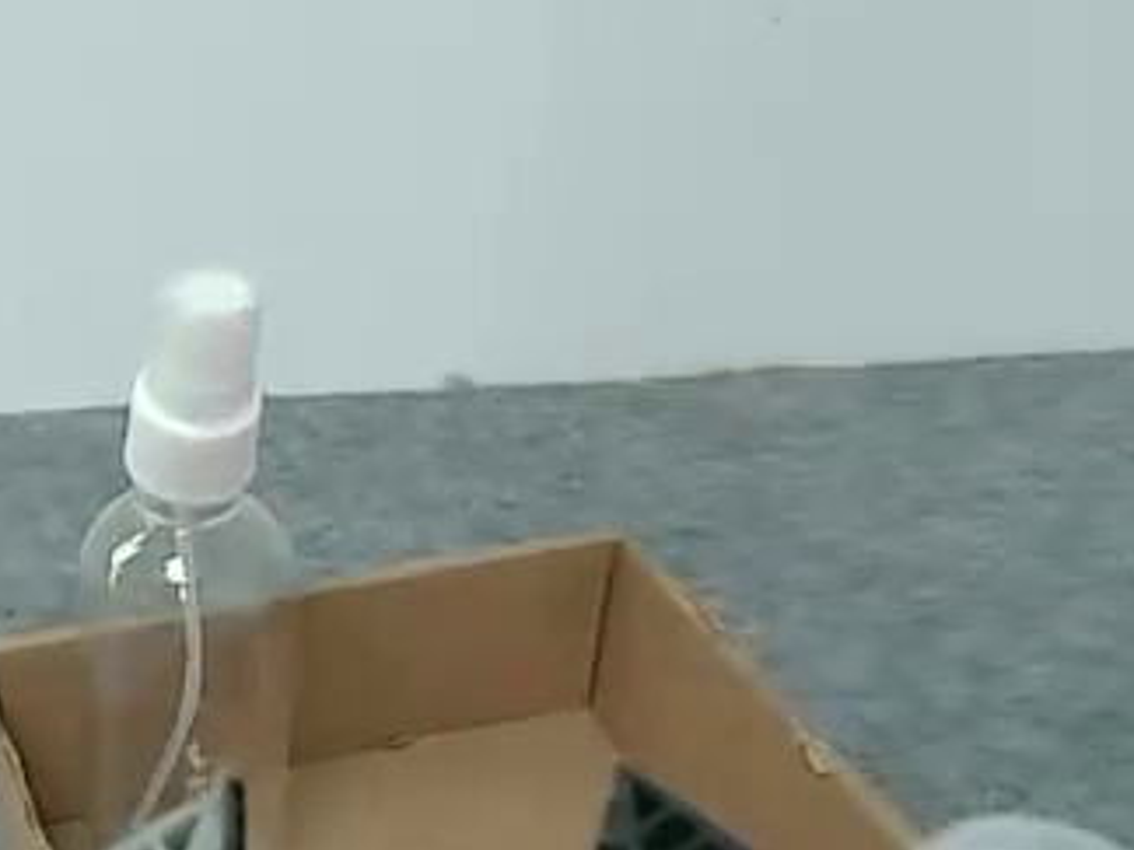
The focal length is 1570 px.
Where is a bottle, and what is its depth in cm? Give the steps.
Location: (187, 557)
Opposite edges: (81, 559), (291, 553)
Span in pixels = √((291 - 81)² + (559 - 553)²) = 210 px
Actual span ≈ 3.9 cm
Distance from the camera = focal length × actual span / span in pixels = 1570 × 3.9 / 210 = 29.2 cm
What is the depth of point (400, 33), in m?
0.481
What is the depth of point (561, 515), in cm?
49.5
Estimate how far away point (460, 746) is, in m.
0.394
